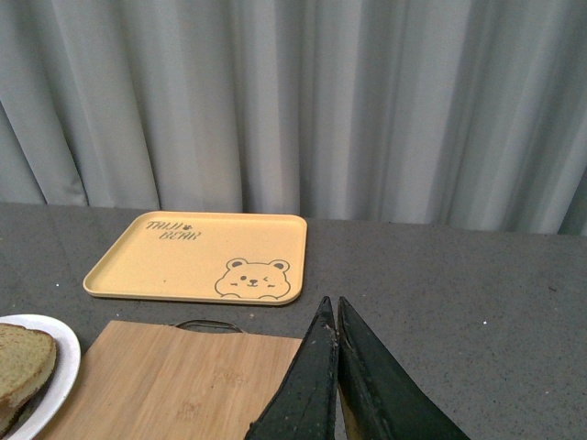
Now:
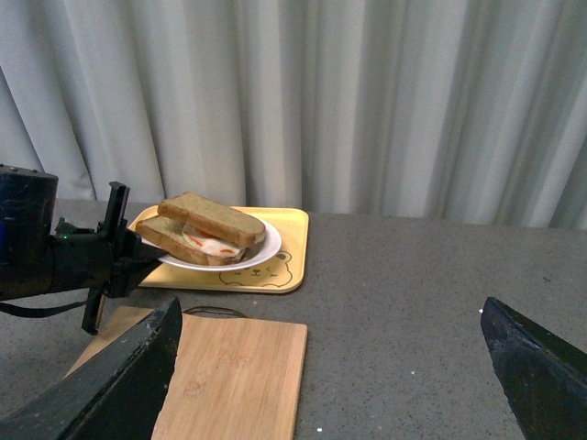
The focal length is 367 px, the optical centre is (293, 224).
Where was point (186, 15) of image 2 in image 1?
[180, 16]
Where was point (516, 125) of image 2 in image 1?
[520, 129]
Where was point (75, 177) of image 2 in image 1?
[67, 183]
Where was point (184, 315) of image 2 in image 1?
[179, 331]
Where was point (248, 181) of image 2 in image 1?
[244, 187]
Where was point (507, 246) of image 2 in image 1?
[510, 253]
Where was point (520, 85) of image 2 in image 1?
[524, 89]
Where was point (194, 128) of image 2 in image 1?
[189, 133]
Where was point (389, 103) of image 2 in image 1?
[389, 106]
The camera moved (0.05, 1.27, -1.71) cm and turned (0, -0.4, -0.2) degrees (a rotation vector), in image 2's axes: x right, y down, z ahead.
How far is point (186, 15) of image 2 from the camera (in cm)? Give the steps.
Same point in image 1: (180, 16)
Lens distortion: small
Without the rotation = (180, 16) rotated by (0, 0.4, 0.2) degrees = (184, 16)
Parallax in x = 184 - 186 = -2 px, too small to triangulate
Estimated depth ≈ 53.7 cm
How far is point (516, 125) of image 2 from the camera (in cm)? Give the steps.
Same point in image 1: (520, 129)
Lens distortion: small
Without the rotation = (520, 129) rotated by (0, 0.4, 0.2) degrees = (524, 129)
Parallax in x = 524 - 516 = 8 px, too small to triangulate
Estimated depth ≈ 59.7 cm
